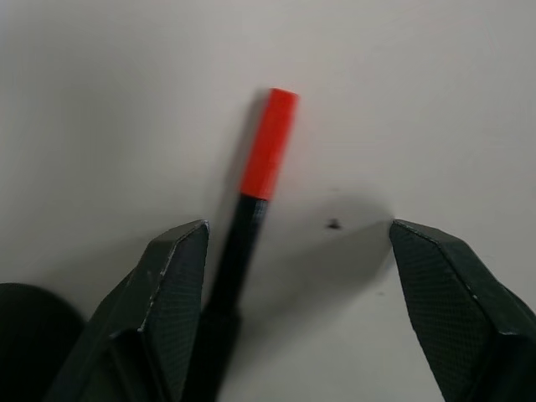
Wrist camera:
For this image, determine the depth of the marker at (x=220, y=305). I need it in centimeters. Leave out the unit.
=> 11.0
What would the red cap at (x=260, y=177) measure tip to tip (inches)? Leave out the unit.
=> 1.3
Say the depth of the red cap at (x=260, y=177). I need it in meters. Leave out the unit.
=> 0.104
